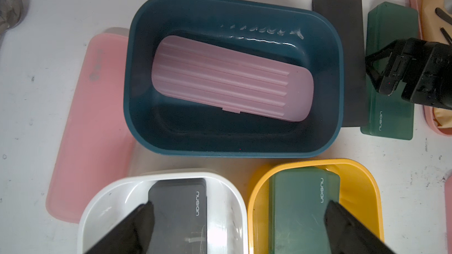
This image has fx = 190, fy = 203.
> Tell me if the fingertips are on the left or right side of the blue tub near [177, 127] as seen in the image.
right
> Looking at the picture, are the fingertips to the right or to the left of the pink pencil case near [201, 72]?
right
